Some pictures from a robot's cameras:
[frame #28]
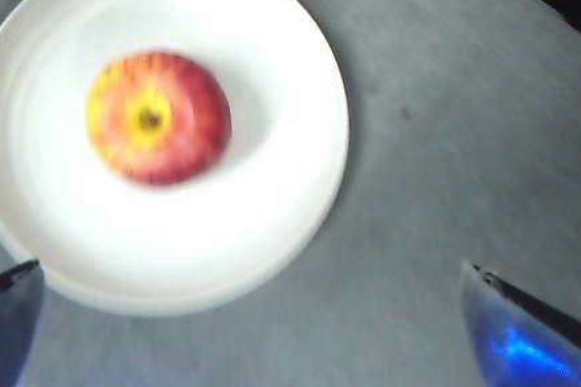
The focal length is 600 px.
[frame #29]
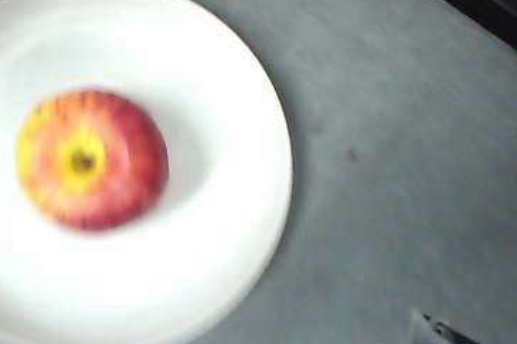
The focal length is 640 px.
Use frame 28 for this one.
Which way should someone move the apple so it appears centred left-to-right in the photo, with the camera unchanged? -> right
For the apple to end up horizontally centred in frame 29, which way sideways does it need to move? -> right
